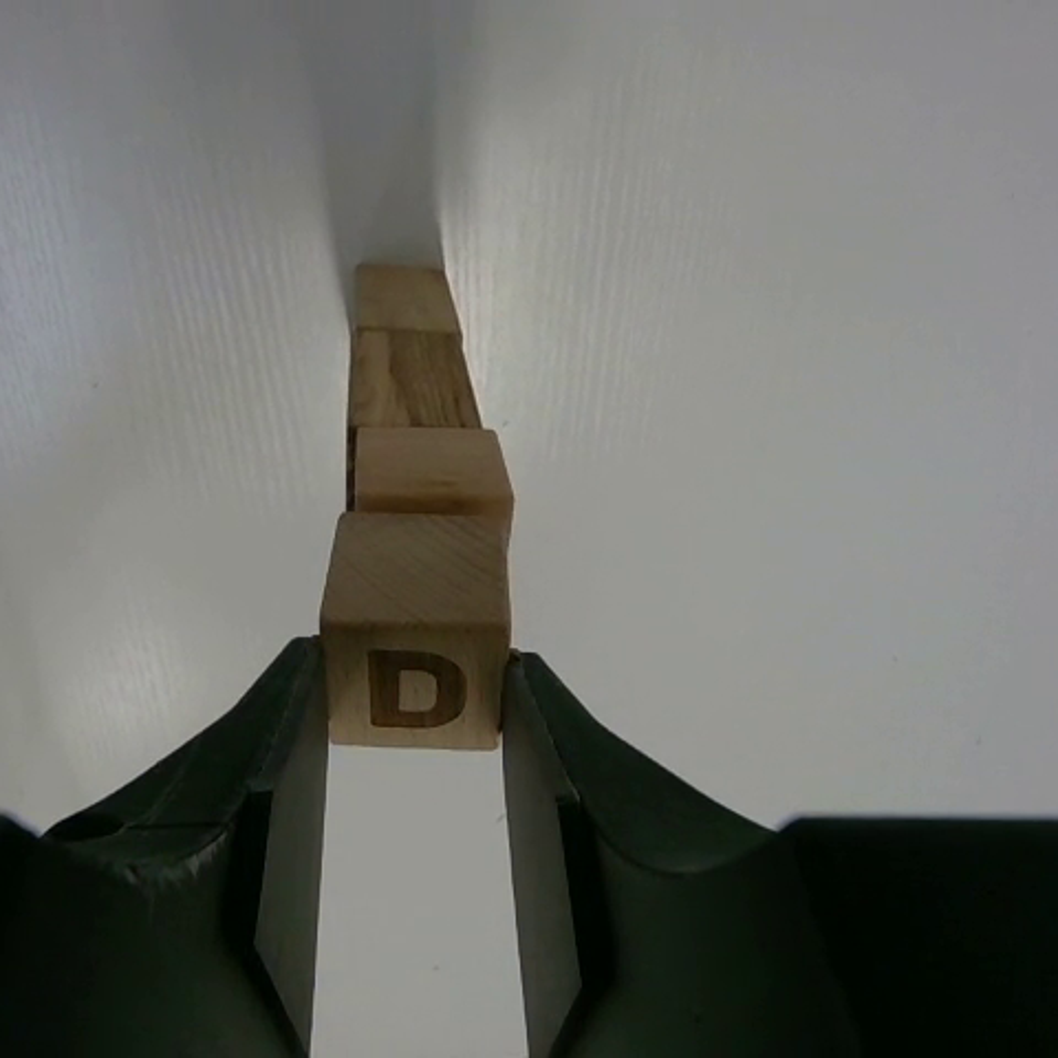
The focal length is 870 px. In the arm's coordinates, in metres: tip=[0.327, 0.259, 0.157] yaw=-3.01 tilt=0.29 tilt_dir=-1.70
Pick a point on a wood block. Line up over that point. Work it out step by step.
Wood block: pixel (417, 611)
Where the gripper would land: (414, 665)
Gap right in the picture ≈ 0.000 m
Gap up in the picture ≈ 0.016 m
Picture right, in the arm's axes = (cos(yaw), sin(yaw)) = (cos(-3.01), sin(-3.01)) = (-0.991, -0.131)
Picture up, in the arm's axes = (-sin(yaw), cos(yaw)) = (0.131, -0.991)
Move = gap right × picture right + gap up × picture up = 0.000 × (-0.991, -0.131) + 0.016 × (0.131, -0.991) = (0.002, -0.016) m
Goal = tip + move = (0.327, 0.259) + (0.002, -0.016) = (0.329, 0.243) m
Distance to move = √(0.002² + (-0.016)²) = 0.016 m
Already lined up (within 0.02 m)? 0.016 < 0.02, so yes
